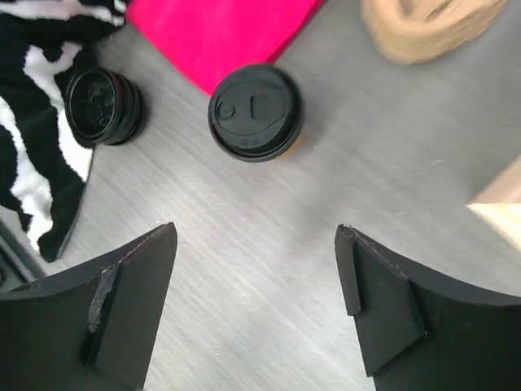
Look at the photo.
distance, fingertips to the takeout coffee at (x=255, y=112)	6 inches
